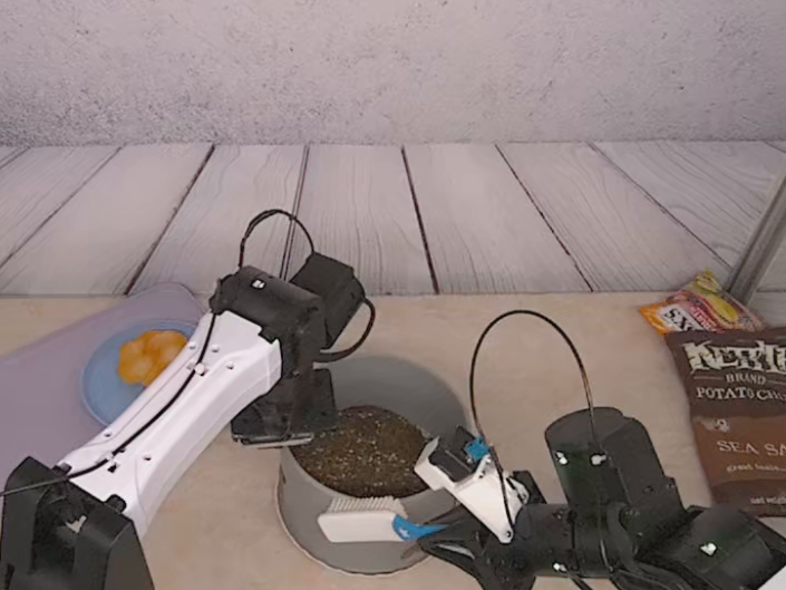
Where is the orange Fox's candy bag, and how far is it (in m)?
(702, 308), 1.175 m
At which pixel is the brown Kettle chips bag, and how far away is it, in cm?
(768, 455), 103.0 cm
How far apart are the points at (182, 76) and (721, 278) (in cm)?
82.8
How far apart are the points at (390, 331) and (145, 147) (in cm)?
42.4
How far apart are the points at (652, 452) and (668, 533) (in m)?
0.059
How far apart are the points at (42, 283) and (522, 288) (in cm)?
71.8
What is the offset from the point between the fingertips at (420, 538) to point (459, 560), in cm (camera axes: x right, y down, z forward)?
2.9, 1.3, -3.0
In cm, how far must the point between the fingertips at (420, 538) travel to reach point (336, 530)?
10.0
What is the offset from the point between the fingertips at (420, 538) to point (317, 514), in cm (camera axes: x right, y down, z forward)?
-9.0, -0.8, 7.0
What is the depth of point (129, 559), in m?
0.533
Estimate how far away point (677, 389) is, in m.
1.111
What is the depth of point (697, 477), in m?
1.038
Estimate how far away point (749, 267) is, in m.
1.200
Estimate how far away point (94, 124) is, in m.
1.059
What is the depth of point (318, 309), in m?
0.657
